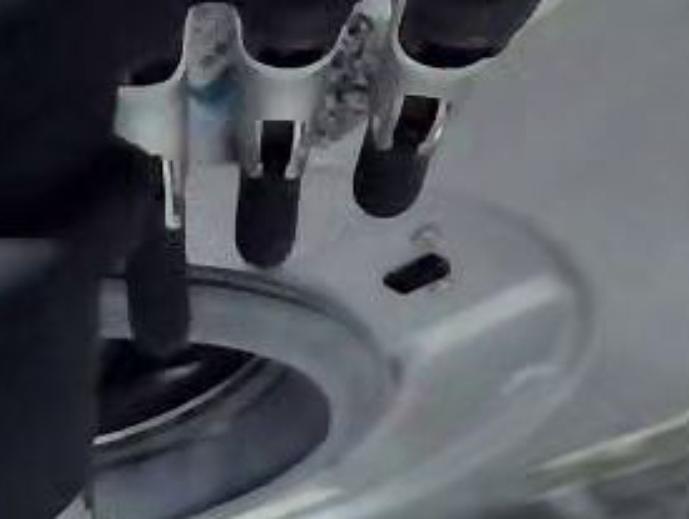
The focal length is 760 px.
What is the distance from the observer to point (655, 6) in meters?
0.165

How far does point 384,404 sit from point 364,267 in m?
0.073

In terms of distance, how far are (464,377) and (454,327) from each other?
0.053 meters

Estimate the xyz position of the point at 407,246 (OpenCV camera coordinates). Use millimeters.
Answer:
(19, -3, 261)

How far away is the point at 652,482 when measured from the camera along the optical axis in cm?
60.2

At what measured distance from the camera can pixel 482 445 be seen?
0.443 meters

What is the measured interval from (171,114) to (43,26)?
2.04 inches

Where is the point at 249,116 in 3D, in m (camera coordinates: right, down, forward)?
(-0.015, -0.021, 0.118)

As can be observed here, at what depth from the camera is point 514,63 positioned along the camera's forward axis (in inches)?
8.42

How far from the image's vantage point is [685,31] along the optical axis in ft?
0.618

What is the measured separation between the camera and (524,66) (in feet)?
0.705

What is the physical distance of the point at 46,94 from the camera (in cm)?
5.2

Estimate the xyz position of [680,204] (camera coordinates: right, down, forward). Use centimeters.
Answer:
(10.8, -1.6, 28.7)

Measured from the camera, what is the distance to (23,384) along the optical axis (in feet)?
0.212

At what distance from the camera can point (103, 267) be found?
0.218 ft
